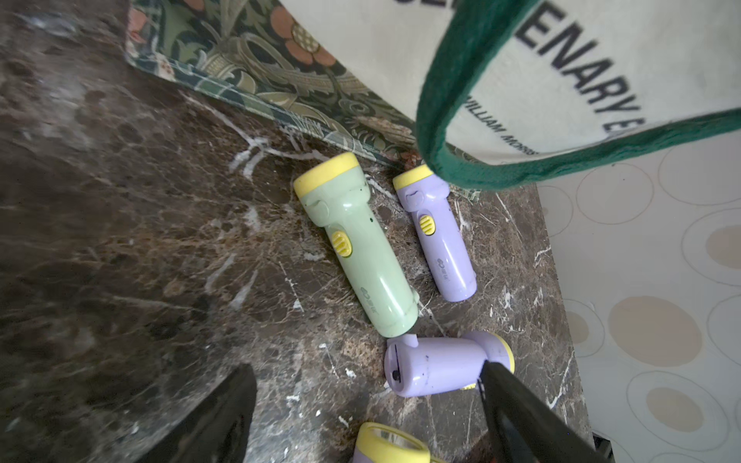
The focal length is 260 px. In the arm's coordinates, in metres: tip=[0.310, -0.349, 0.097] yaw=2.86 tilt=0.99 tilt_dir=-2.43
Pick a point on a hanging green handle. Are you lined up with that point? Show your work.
Hanging green handle: at (442, 100)
Where the gripper would land, going straight down: (280, 356)
Offset right in the image ~ -0.008 m (as if seen from straight overhead; perspective puts the point's pixel right of the landing spot)
Offset up in the image ~ 0.080 m
Image right, in the arm's axes = (cos(yaw), sin(yaw)) = (cos(2.86), sin(2.86)) = (-0.961, 0.278)
Image up, in the arm's axes = (-sin(yaw), cos(yaw)) = (-0.278, -0.961)
Move = offset right * image right + offset up * image up = -0.008 * (-0.961, 0.278) + 0.080 * (-0.278, -0.961) = (-0.015, -0.079) m
New position = tip + move = (0.310, -0.349) + (-0.015, -0.079) = (0.295, -0.428) m
Length of the move = sqrt((-0.015)**2 + (-0.079)**2) = 0.080 m
Lined up (within 0.02 m)? 0.080 >= 0.02, so no
